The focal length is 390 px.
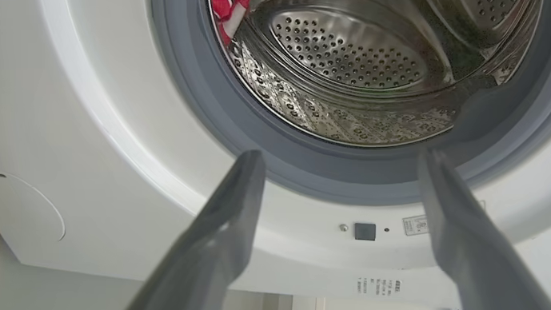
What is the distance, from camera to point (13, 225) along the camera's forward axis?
0.514 meters

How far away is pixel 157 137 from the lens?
15.67 inches

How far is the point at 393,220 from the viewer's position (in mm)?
378

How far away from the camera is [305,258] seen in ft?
1.393

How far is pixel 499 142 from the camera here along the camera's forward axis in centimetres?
31.4

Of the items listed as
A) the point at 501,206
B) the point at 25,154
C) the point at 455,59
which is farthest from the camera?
the point at 455,59

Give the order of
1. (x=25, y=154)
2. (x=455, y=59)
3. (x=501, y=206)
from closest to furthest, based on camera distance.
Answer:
1. (x=501, y=206)
2. (x=25, y=154)
3. (x=455, y=59)

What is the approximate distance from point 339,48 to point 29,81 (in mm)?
477

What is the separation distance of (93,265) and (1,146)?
171 mm

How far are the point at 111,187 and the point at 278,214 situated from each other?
168 mm

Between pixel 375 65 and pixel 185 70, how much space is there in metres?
0.441

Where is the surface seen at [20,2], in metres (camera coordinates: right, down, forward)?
(-0.200, -0.121, 0.337)

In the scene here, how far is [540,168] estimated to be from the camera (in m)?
0.301

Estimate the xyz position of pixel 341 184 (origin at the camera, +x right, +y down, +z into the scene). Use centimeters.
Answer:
(6.5, 3.0, 38.7)

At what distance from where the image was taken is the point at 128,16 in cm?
34.0

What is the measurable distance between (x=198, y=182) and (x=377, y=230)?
0.611 feet

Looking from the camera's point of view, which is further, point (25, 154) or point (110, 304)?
point (110, 304)

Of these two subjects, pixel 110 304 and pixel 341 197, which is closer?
pixel 341 197

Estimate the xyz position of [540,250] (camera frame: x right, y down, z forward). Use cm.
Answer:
(24.4, 9.1, 33.0)

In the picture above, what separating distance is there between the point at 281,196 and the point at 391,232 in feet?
0.381

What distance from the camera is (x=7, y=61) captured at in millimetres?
375

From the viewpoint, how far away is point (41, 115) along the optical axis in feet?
1.305
